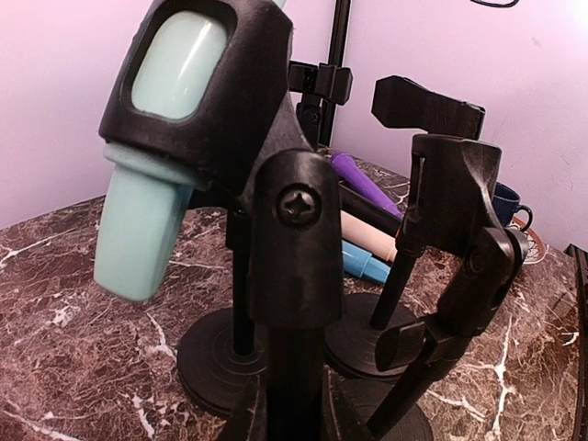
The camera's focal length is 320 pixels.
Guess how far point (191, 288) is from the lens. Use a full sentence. Point (191, 288) is at a depth of 32.0 centimetres.
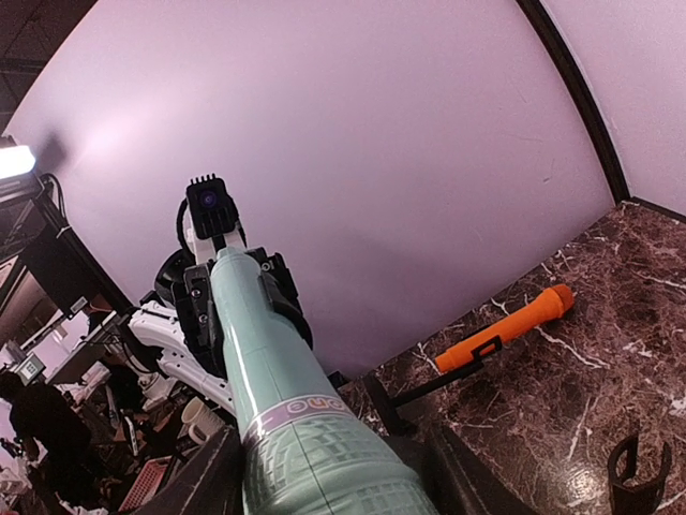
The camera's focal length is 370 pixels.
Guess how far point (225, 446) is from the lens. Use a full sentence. Point (225, 446) is at a depth of 8.2 centimetres.
